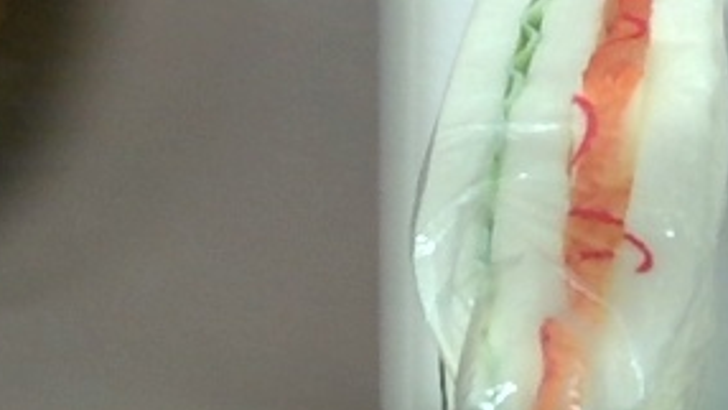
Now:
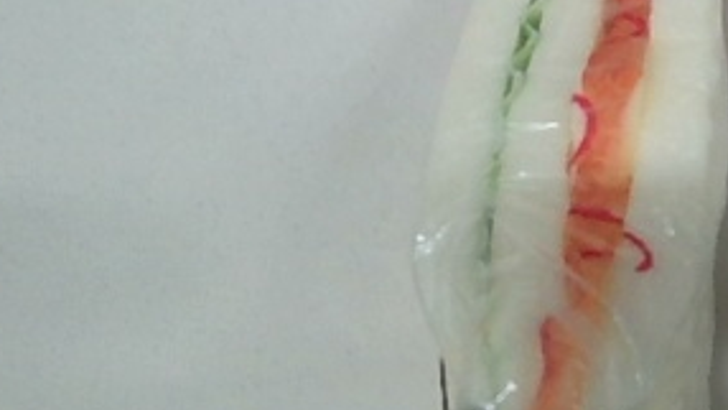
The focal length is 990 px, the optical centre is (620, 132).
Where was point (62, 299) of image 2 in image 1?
hidden
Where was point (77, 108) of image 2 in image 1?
hidden
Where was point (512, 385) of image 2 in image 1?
moved
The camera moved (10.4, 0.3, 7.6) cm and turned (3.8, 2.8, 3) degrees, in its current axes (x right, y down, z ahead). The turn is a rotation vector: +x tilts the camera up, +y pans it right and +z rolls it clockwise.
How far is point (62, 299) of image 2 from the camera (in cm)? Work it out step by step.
In image 1: hidden, so can't triangulate
Estimated depth ≈ 24.8 cm
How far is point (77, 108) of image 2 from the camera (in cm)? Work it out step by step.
In image 1: hidden, so can't triangulate
Estimated depth ≈ 24.2 cm
